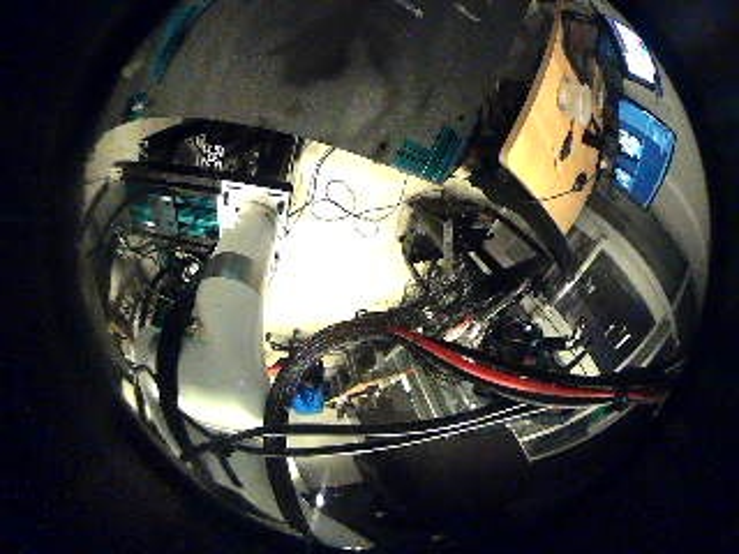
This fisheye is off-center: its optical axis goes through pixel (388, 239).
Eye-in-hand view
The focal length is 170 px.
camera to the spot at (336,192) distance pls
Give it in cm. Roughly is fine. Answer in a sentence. From the lens, the spot at (336,192) is about 103 cm away.
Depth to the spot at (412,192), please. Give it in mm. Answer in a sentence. Along the camera's viewing axis, the spot at (412,192) is 1232 mm out.
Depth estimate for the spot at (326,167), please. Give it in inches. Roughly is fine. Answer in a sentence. The spot at (326,167) lies at roughly 36 in from the camera.
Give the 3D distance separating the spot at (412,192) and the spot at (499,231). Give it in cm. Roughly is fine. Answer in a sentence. The spot at (499,231) lies at a distance from the spot at (412,192) of about 118 cm.
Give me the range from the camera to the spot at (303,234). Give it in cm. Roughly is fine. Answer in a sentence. The spot at (303,234) appears at a camera distance of 112 cm.
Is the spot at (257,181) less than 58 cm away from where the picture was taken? Yes.
